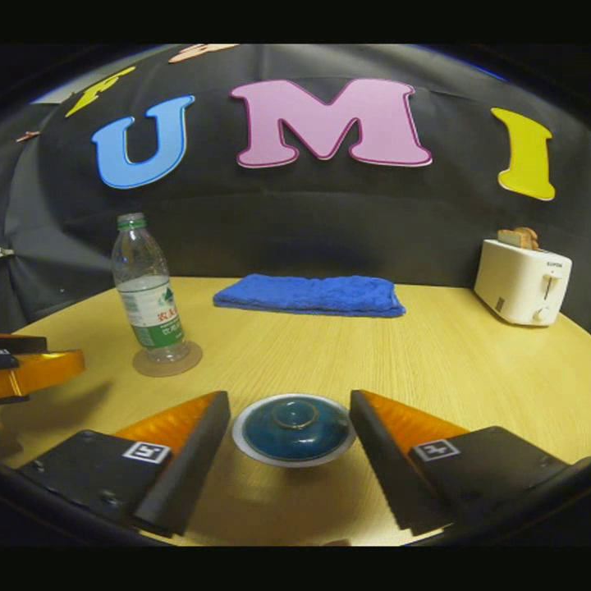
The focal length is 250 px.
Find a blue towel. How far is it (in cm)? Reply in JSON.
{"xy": [339, 296], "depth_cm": 42.1}
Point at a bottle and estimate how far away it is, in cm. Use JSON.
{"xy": [139, 261], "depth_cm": 21.6}
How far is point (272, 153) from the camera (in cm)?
37.6
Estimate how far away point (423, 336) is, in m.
0.311
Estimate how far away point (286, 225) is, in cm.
48.1
